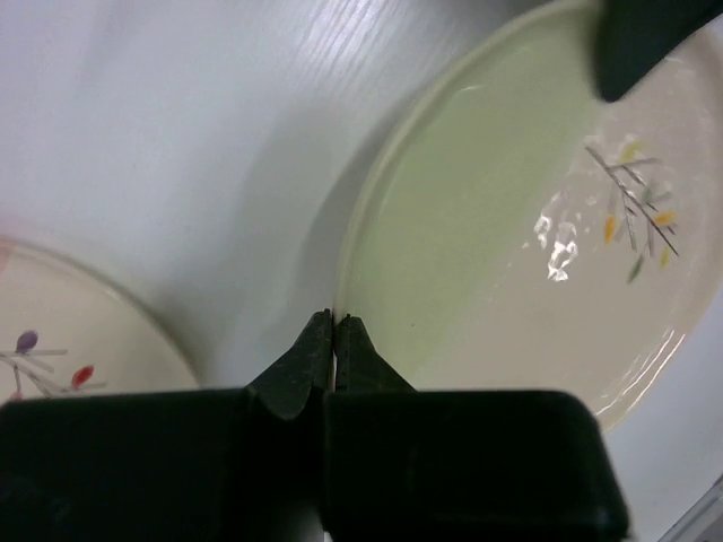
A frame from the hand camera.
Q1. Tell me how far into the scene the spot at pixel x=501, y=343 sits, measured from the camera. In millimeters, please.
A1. around 201 mm

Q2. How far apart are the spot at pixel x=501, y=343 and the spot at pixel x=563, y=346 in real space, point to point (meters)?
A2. around 0.036 m

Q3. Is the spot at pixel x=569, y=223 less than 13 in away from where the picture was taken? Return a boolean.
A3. true

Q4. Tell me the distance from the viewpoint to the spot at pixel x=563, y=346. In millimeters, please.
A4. around 213 mm

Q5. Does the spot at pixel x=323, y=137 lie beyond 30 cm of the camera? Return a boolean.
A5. false

